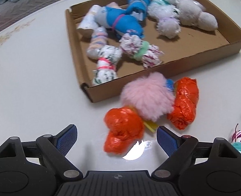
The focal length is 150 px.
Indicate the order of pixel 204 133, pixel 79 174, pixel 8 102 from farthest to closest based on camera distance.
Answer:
pixel 8 102 → pixel 204 133 → pixel 79 174

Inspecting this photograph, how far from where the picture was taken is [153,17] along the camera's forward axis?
280mm

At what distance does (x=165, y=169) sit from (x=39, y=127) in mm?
208

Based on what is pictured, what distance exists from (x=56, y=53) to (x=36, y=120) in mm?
139

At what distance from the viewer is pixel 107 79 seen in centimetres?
20.1

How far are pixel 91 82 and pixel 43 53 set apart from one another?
0.483ft

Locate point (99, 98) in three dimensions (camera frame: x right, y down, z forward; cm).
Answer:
(-2.9, 0.0, 20.4)

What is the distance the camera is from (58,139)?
0.10 m

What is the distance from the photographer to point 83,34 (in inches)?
10.20

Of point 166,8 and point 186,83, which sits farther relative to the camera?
point 166,8

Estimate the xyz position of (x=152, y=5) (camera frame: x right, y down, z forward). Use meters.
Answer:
(0.065, -0.180, 0.254)

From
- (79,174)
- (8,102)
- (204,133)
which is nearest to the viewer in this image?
(79,174)

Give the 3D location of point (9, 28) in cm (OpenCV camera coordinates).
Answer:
(-36.2, -22.5, 35.9)

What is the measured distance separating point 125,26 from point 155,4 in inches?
3.81

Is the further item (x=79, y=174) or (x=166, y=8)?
(x=166, y=8)

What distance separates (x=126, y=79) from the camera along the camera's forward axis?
7.26 inches

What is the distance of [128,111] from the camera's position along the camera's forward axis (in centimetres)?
16.8

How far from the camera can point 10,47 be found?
30.9 cm

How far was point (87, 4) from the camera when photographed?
0.925 ft

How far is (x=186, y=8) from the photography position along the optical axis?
239 mm

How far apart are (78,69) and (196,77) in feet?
0.57

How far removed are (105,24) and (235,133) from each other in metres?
0.27
